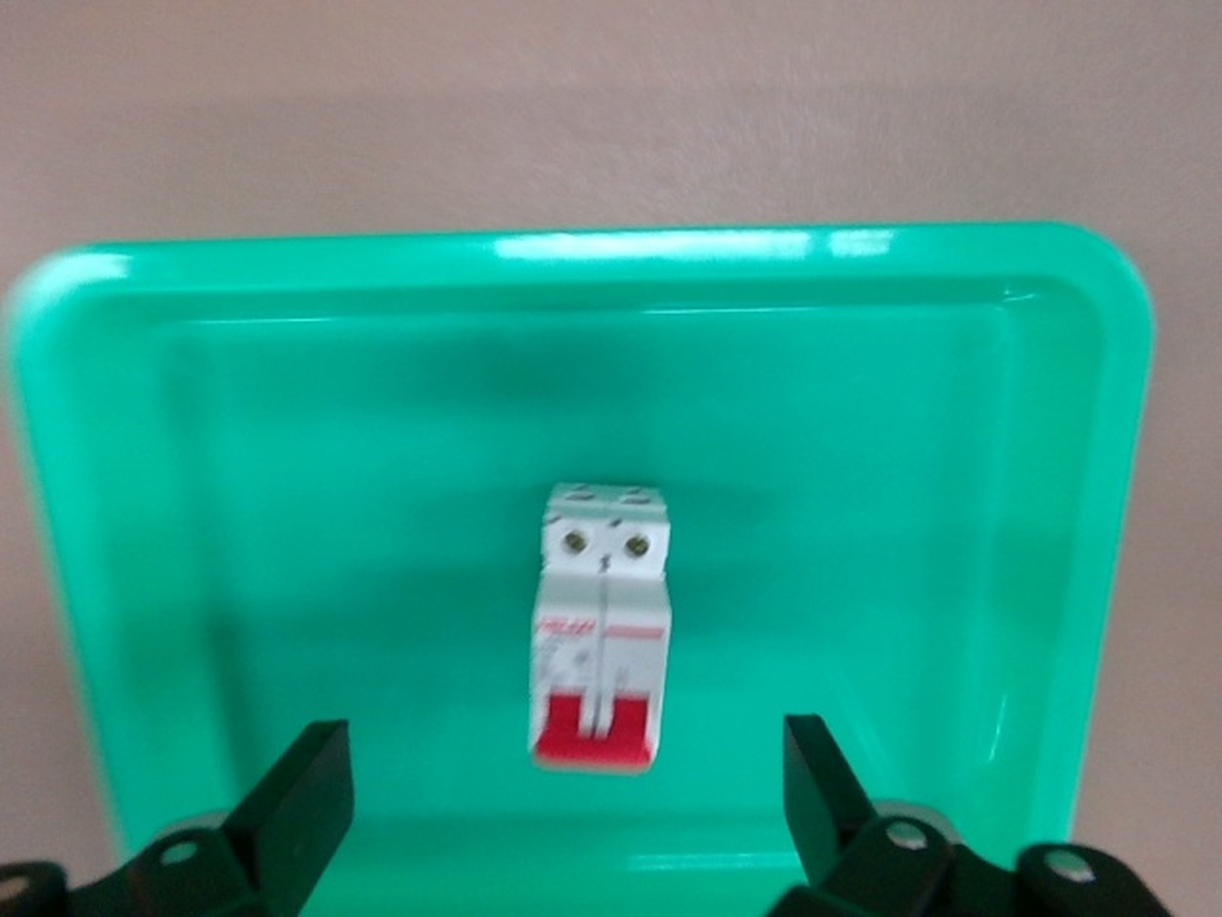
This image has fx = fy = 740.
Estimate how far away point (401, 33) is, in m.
0.214
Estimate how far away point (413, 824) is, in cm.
28.7
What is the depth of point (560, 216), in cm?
22.8
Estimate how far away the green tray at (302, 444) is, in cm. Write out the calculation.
Real span: about 32.5 cm
Opposite edges: (62, 584), (1114, 565)
Span in the image = sqrt((1114 - 62)^2 + (584 - 565)^2) = 1052 px
Depth = focal length * real span / span in the image = 740 * 32.5 / 1052 = 22.9 cm
